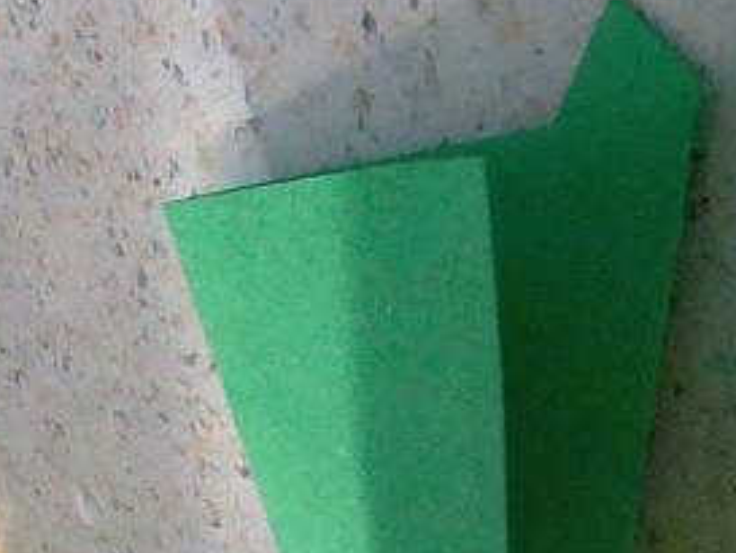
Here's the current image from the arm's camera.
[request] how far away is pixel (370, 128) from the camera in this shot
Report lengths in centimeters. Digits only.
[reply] 12.0
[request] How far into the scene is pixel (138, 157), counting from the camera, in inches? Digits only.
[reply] 6.5
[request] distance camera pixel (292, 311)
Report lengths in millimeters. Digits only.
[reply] 124
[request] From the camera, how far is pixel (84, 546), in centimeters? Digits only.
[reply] 24.3
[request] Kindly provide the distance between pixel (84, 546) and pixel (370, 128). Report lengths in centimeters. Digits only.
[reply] 15.9
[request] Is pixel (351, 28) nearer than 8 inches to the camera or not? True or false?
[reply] true
